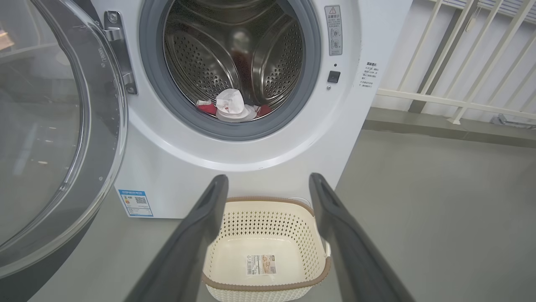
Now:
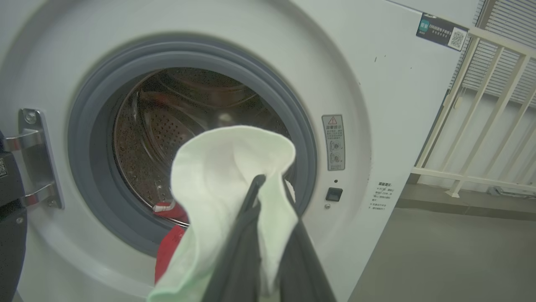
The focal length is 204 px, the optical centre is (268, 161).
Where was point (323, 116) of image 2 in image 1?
[325, 7]
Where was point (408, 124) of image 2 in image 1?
[389, 11]
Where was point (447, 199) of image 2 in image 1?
[447, 126]
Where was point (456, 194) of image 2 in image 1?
[457, 121]
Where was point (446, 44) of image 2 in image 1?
out of view
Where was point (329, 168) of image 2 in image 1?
[330, 53]
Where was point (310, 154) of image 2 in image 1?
[315, 41]
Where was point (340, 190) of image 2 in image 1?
[338, 73]
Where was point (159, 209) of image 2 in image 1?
[201, 103]
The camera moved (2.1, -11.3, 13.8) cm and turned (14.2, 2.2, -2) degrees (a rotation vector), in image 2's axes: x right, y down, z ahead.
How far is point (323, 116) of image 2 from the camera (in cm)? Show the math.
Match in image 1: (325, 7)
Lens distortion: too large to triangulate
Depth ~ 26.8 cm
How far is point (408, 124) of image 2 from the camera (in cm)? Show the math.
Match in image 1: (389, 11)
Lens distortion: too large to triangulate
Depth ~ 26.2 cm
